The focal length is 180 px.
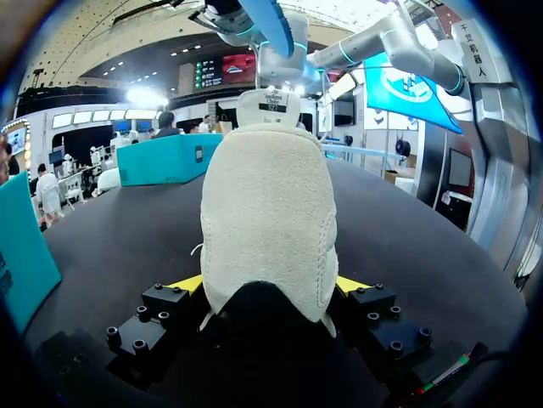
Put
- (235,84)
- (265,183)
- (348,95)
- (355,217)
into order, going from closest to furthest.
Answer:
1. (265,183)
2. (355,217)
3. (348,95)
4. (235,84)

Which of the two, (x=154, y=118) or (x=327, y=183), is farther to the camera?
(x=154, y=118)

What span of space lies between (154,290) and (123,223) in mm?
269

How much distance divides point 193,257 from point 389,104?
1.587 metres

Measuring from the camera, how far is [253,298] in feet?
0.199

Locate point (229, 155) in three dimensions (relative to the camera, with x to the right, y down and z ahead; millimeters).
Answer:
(-17, -23, 74)

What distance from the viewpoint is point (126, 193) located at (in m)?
0.399

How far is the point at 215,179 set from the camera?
0.074 m

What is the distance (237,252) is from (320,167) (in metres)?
0.049

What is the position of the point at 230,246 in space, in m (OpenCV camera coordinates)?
(-0.016, 0.015, 0.069)

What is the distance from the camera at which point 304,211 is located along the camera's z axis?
0.069 m

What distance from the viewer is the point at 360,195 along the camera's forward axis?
0.373m

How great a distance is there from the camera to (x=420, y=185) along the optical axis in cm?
139.1

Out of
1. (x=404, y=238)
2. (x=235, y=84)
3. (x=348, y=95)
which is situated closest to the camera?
(x=404, y=238)

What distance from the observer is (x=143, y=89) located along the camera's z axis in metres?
4.299

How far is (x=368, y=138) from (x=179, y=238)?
16.429 ft

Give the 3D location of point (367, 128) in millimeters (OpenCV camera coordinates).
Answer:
(2622, -2127, 3947)

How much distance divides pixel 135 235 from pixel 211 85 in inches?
262.40

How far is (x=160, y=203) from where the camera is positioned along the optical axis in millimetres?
326

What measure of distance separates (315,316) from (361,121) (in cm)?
550.5

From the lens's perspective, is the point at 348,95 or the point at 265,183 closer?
the point at 265,183

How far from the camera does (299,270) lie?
66 mm
